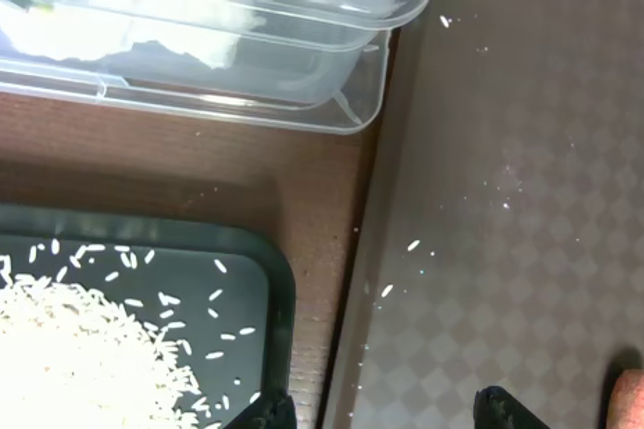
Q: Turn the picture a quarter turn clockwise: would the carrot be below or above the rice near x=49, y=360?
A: below
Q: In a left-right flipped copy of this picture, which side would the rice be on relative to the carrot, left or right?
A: right
